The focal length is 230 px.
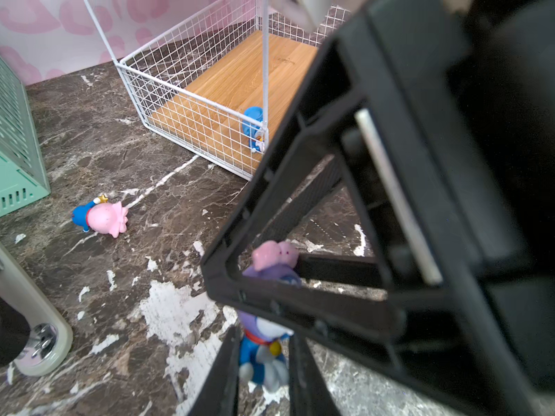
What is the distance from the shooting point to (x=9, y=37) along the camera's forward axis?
1.098 feet

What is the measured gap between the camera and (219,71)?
0.373m

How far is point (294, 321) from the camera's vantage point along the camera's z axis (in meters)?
0.062

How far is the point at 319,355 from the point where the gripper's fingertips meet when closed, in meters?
0.121

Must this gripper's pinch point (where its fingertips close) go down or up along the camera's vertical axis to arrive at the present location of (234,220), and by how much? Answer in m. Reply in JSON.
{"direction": "up", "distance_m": 0.046}

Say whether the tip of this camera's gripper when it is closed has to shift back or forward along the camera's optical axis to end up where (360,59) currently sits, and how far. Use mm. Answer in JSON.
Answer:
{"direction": "back", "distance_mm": 55}

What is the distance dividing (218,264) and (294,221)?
0.133 ft

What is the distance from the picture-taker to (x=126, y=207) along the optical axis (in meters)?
0.230

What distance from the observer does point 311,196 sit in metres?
0.102

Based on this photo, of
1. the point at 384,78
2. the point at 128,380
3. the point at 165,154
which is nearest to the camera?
the point at 384,78

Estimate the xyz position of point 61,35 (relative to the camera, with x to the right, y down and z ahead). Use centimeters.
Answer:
(-36.3, -27.3, 36.9)

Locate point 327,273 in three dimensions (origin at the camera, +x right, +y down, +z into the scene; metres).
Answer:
(0.020, 0.025, 0.098)

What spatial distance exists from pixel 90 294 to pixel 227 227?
0.697 feet

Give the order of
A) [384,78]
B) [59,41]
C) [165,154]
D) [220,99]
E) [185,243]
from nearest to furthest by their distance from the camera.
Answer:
[384,78] < [185,243] < [165,154] < [220,99] < [59,41]

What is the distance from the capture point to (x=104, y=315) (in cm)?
19.6

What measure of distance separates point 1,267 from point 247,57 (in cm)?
40.8

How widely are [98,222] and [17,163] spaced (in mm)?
104

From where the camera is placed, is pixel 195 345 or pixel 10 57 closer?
pixel 195 345

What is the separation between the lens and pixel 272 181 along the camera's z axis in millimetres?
59

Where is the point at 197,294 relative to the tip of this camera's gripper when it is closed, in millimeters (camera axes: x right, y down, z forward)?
(-68, 24, 114)

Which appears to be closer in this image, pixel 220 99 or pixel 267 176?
pixel 267 176

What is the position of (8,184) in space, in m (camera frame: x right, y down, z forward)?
(-0.274, -0.023, 0.221)

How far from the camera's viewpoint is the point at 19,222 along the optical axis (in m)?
0.234

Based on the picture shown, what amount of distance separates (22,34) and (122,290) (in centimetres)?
43.7

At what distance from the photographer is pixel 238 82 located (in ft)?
1.184

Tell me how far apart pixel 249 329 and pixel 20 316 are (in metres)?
0.187

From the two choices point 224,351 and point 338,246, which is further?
point 338,246
